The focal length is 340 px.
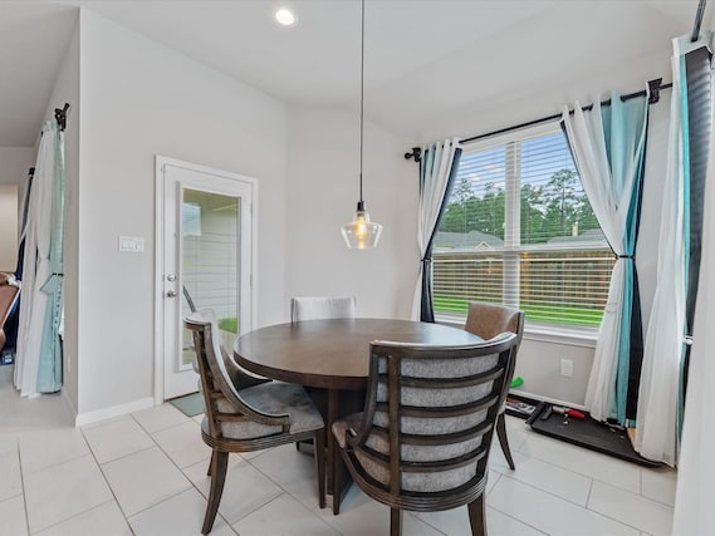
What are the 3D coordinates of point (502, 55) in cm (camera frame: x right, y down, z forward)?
(114, -167, 264)

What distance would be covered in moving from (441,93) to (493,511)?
10.6 feet

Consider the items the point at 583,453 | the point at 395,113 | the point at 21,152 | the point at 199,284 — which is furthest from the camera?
the point at 21,152

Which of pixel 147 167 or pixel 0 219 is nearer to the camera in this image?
pixel 147 167

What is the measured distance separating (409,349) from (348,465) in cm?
63

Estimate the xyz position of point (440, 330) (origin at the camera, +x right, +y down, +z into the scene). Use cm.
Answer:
(55, 41, 220)

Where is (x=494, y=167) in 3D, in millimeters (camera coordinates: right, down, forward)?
(1340, -980, 3271)

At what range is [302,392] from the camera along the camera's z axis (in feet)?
5.89

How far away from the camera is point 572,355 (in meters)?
2.71

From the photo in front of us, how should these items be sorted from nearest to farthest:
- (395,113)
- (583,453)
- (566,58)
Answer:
1. (583,453)
2. (566,58)
3. (395,113)

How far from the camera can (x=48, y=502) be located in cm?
166

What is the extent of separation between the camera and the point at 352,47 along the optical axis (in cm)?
272

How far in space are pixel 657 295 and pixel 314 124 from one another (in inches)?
133

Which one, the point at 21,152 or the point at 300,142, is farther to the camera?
the point at 21,152

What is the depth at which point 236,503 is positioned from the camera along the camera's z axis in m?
1.64

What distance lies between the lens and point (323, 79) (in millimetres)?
3237

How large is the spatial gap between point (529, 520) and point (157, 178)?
10.8ft

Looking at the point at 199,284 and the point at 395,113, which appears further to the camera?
the point at 395,113

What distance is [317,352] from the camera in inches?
64.2

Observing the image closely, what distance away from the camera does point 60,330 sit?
121 inches

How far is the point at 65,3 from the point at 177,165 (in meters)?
1.18

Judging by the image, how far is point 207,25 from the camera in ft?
8.41

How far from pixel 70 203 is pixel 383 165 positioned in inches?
114
